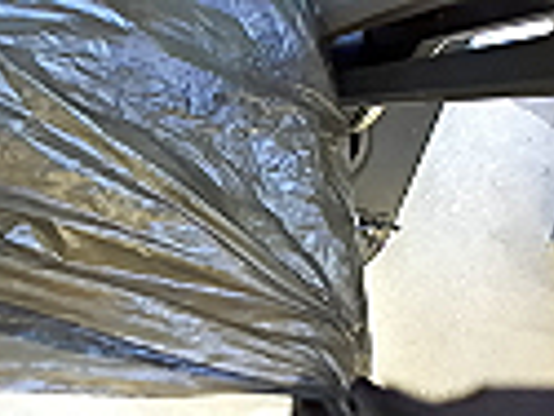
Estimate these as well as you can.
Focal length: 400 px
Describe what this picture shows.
A blurry close-up shows a shiny, crinkled dark plastic bag filling the left side, with a pale surface and dark, straight-edged parts to the right.
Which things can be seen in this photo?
A shiny, dark plastic bag, a pale surface, and some dark, straight-edged parts near the top right can be seen.
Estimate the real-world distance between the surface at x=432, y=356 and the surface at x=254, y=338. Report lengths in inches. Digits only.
49.3
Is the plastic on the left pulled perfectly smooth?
No, the plastic on the left is wrinkled and creased.
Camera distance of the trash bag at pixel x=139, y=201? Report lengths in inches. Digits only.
4.8
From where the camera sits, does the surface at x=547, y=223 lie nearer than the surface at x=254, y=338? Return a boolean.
False
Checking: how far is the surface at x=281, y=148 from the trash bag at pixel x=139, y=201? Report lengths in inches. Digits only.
2.2
